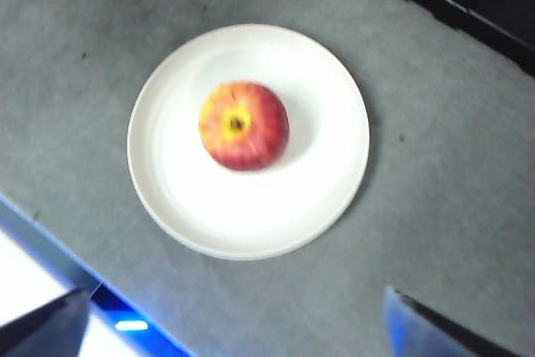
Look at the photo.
Straight-line check: does the plate at (226, 214) lie within 4.7 inches of the fingertips?
Options: No | Yes
No
Approaching the apple: gripper down or up in the image?
Options: down | up
up
